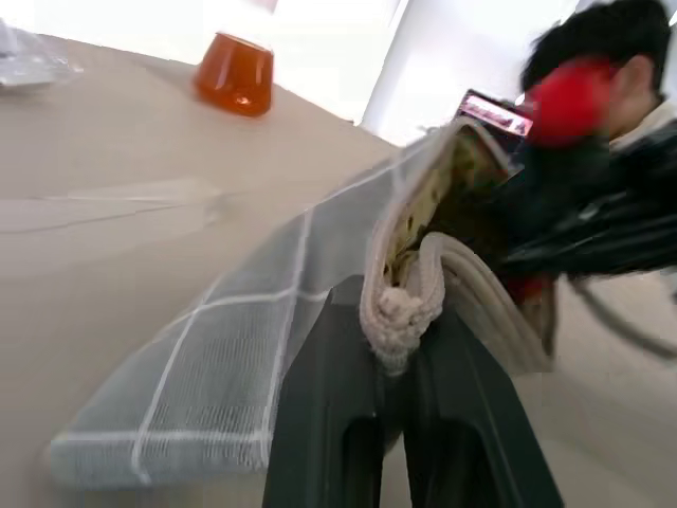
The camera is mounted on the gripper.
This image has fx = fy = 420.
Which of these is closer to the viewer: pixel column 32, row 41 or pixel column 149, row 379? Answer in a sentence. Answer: Pixel column 149, row 379 sits closer.
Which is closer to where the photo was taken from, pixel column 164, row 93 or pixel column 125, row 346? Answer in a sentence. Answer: Pixel column 125, row 346 is nearer the lens.
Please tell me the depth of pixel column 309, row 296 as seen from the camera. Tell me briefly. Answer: Roughly 0.114 meters from the viewpoint.
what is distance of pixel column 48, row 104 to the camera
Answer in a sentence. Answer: Pixel column 48, row 104 sits about 0.334 meters away.
